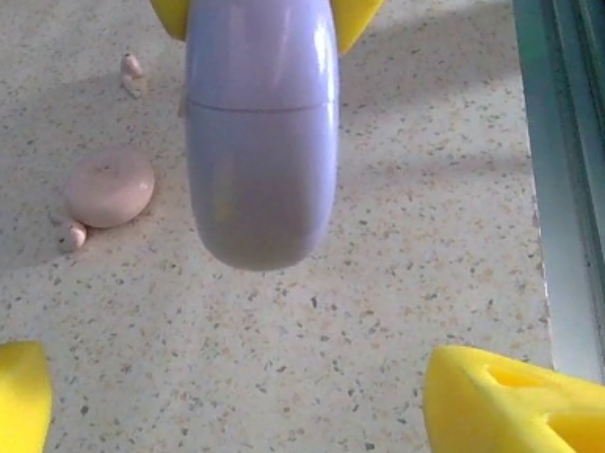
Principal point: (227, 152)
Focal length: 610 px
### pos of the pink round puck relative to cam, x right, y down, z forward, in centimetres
(-6.1, 1.9, 31.9)

